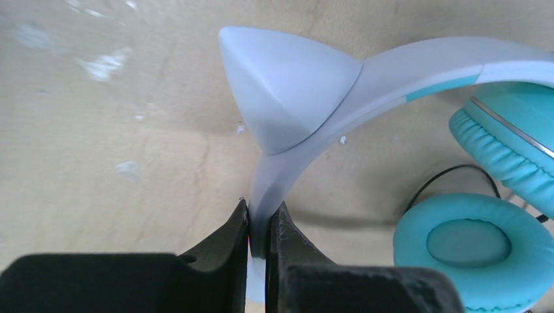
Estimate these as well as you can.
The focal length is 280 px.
As seen in the photo, which lies farther from the camera: the surface at <302, 69> or the surface at <137, 130>? surface at <137, 130>
Along the camera's optical axis, how much farther is the surface at <170, 155> than the surface at <122, 41>? Measure in cm. 3.5
Estimate the distance between the camera and the teal-and-white headphones at <366, 72>. Measure in cm. 9.7
How far away from the viewer does the surface at <387, 252> sit? Measure in cm. 25.3
Is the surface at <421, 70> located more distant from the camera compared to the surface at <44, 109>? Yes or no? No
Find the distance between the surface at <137, 130> and the teal-and-white headphones at <366, 72>. Measure in cm. 15.0
what's the real distance the surface at <421, 70> to the surface at <302, 69>
Measure in cm. 3.9
Distance, the surface at <170, 155> to the surface at <44, 109>? Measure in cm. 7.9
